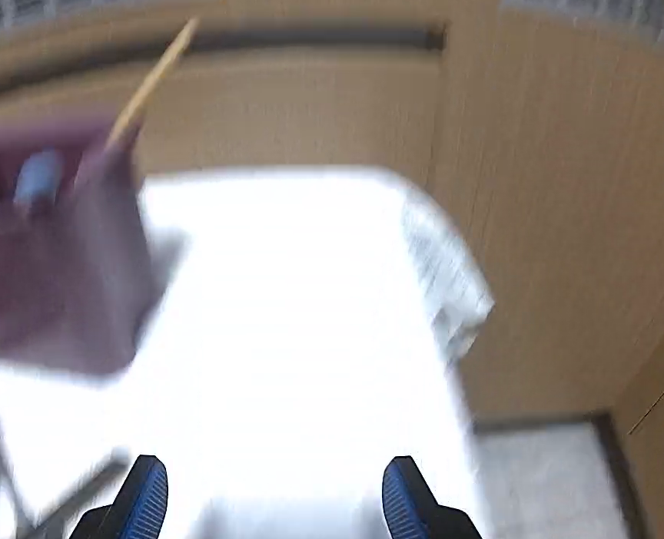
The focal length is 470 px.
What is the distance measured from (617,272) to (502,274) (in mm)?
154

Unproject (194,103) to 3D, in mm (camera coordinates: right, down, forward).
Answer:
(-99, -129, 334)

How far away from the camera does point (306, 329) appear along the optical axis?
0.242 m

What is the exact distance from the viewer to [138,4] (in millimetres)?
277

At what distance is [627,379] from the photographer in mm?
624

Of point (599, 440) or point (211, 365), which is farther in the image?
point (599, 440)

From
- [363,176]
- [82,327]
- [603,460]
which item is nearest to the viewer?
[82,327]

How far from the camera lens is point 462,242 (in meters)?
0.438

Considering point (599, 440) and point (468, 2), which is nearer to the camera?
point (468, 2)

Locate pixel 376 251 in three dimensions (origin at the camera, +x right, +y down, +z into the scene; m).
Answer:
(0.027, -0.011, 0.294)

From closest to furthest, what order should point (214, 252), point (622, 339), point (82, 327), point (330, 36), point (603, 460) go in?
1. point (82, 327)
2. point (214, 252)
3. point (330, 36)
4. point (622, 339)
5. point (603, 460)

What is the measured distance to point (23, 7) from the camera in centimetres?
25.6

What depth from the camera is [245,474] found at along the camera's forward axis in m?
0.179

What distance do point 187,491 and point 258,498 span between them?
0.099 ft

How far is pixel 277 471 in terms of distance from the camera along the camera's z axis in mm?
181

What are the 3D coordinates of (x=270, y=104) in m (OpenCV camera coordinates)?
(-0.043, -0.126, 0.341)

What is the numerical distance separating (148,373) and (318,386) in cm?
8.4

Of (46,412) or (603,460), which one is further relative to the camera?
(603,460)

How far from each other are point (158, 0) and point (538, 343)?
1.757 feet

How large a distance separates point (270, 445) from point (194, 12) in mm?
285

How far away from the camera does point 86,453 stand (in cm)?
18.0

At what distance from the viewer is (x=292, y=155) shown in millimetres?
369

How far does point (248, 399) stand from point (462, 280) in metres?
0.245
